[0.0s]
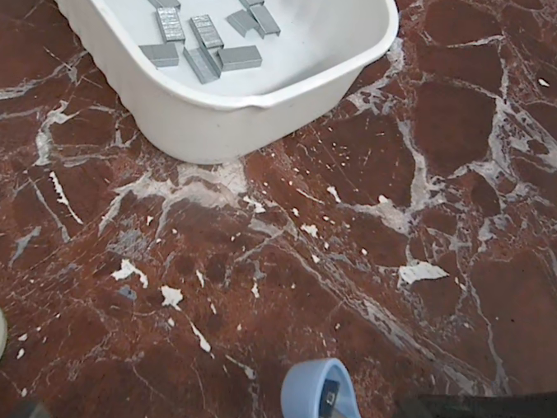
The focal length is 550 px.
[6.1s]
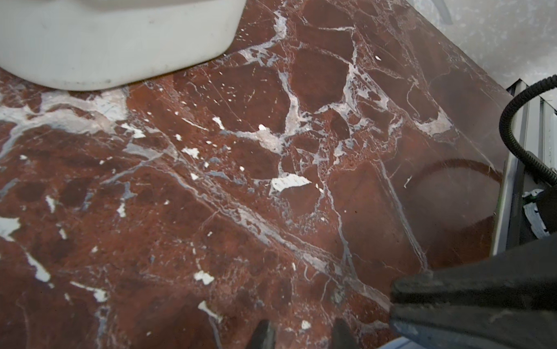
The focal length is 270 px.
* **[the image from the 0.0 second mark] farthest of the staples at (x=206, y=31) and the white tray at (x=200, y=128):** The staples
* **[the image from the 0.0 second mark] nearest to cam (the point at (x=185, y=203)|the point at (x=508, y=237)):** The point at (x=185, y=203)
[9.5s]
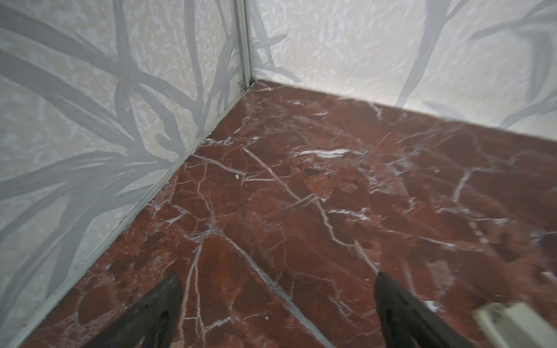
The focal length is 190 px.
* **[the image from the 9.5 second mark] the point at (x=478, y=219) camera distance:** 11 inches
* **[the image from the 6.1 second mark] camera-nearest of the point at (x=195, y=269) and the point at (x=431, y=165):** The point at (x=195, y=269)
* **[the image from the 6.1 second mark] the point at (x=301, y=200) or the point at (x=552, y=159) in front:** The point at (x=301, y=200)
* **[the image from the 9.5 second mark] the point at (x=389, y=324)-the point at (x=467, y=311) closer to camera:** The point at (x=389, y=324)
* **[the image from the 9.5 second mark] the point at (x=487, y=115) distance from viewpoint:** 16 inches
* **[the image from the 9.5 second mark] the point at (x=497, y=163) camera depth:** 13 inches
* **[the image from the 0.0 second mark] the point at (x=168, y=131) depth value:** 11 inches
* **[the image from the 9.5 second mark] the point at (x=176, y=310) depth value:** 4 inches
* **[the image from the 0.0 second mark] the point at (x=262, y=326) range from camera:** 11 inches
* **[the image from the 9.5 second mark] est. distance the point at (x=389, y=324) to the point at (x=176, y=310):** 4 inches
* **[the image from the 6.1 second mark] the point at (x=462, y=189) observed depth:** 9 inches
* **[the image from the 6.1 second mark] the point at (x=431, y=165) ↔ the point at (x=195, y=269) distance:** 8 inches
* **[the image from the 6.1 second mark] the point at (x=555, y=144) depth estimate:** 14 inches
